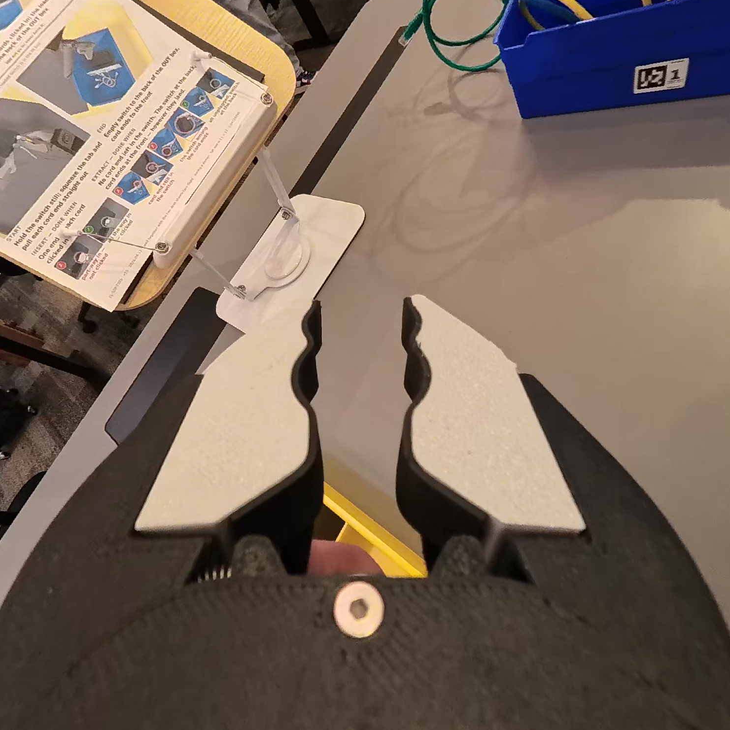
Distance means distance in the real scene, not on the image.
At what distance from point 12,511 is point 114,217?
178.0 centimetres

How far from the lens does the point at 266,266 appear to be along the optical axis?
0.551 metres

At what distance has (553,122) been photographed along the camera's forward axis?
0.433m

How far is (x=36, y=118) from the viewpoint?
0.356m

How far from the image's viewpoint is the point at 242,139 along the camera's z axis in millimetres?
383

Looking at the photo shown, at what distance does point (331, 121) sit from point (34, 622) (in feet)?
2.422

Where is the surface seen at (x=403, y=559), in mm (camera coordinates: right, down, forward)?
(23, 114, 245)

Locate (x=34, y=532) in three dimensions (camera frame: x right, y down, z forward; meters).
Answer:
(-0.467, 0.233, 0.579)

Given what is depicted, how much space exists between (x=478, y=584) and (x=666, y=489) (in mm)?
300

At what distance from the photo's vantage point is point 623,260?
1.132ft

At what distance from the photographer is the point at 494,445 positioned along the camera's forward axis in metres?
0.077

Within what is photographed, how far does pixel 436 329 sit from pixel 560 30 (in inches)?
16.49

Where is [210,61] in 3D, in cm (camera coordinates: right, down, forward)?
(-16.4, -32.3, 39.5)

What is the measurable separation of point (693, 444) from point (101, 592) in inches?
13.62

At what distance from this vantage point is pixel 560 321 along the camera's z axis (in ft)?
1.152

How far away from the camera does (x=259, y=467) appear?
0.073m

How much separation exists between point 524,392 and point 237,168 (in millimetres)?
412

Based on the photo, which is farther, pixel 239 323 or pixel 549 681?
pixel 239 323

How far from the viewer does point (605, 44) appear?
1.133 feet
